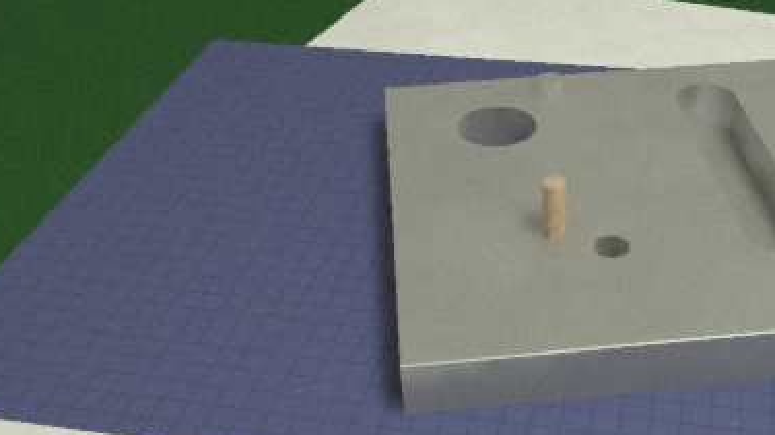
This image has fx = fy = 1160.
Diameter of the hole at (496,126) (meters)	0.039m
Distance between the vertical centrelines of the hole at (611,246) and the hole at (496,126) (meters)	0.111m
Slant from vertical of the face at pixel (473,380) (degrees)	0 deg
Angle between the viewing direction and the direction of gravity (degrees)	56 deg
